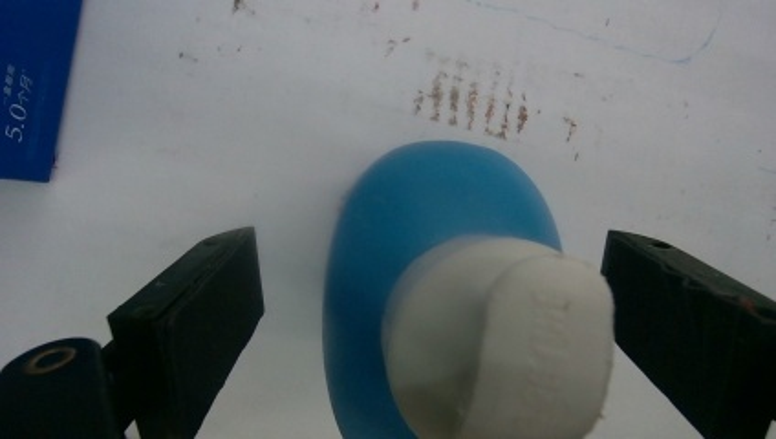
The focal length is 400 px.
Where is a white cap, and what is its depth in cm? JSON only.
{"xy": [502, 337], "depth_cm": 4.5}
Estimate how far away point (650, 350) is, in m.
0.080
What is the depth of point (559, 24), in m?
0.249
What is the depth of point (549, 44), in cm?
24.9
